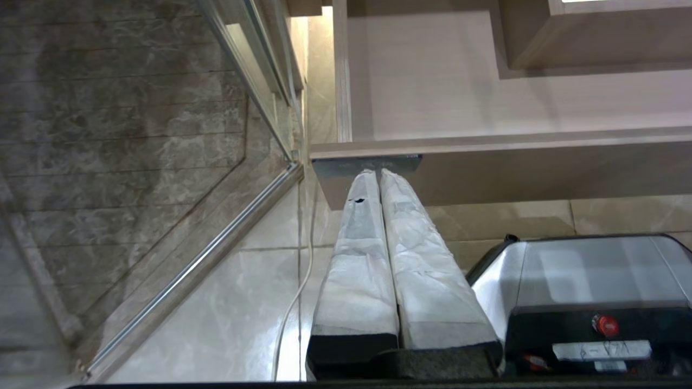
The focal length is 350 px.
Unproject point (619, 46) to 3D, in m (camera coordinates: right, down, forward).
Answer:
(0.373, -0.203, 0.477)

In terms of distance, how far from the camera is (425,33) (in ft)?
1.791

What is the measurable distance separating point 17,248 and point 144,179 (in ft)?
0.960

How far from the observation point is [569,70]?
0.524 meters

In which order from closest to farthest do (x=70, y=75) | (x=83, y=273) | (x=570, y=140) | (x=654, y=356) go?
(x=570, y=140)
(x=654, y=356)
(x=83, y=273)
(x=70, y=75)

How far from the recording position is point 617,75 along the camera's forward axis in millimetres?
521

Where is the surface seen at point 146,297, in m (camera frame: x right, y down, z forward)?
(-0.396, 0.205, 0.690)

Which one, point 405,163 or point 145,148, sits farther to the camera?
point 145,148

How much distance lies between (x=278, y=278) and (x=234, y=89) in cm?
44.5

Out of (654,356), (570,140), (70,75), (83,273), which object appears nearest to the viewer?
(570,140)

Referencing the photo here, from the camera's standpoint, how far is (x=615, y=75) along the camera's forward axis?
521 millimetres

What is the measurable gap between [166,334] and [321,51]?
703 mm

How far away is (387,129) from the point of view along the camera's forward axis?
51.3cm

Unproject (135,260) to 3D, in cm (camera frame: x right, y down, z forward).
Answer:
(-42.9, 13.4, 71.1)

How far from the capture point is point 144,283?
70.0cm

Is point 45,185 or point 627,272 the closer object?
point 627,272

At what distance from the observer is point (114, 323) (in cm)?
68.4

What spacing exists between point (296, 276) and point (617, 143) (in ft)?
1.885

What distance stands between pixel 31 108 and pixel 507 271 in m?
1.054

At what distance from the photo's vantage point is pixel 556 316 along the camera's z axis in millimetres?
458

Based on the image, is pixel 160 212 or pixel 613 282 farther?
pixel 160 212

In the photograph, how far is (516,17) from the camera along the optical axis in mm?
494

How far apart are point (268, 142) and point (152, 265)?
0.347 m
